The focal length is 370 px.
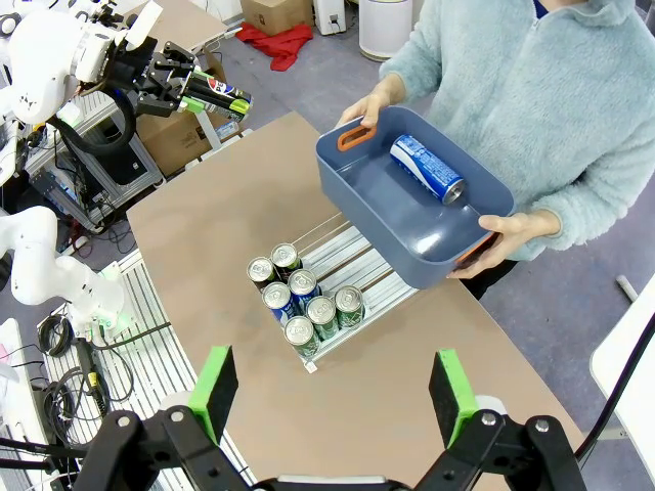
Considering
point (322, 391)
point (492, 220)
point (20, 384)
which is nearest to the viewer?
point (492, 220)

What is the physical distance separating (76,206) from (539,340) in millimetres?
2600

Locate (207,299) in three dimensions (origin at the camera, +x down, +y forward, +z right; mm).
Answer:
(104, 826, -278)

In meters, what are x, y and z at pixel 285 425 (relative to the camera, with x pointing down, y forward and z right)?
(0.344, 0.686, -0.083)

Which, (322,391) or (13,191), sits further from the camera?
(13,191)

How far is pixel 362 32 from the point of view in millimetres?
2322

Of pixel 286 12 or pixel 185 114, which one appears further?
pixel 286 12

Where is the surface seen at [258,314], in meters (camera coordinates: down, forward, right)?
(0.132, 0.796, -0.150)

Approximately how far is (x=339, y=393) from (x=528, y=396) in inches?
15.88

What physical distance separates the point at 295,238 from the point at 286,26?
2570 millimetres

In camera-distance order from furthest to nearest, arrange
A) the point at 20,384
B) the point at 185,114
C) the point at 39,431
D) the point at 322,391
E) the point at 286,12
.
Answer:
the point at 286,12 → the point at 185,114 → the point at 20,384 → the point at 39,431 → the point at 322,391

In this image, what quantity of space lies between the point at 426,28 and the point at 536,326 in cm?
149.4

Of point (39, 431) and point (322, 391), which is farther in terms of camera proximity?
point (39, 431)

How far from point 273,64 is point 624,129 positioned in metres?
2.648

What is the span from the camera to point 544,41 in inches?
15.85

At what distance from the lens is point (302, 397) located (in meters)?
0.708

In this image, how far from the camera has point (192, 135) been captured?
206.0 cm

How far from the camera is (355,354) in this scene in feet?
2.417

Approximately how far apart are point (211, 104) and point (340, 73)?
2241mm

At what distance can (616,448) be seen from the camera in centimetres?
119.4

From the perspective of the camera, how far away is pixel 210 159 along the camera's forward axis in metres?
1.021

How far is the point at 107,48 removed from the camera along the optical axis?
0.381m

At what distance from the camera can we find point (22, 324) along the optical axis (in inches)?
71.70
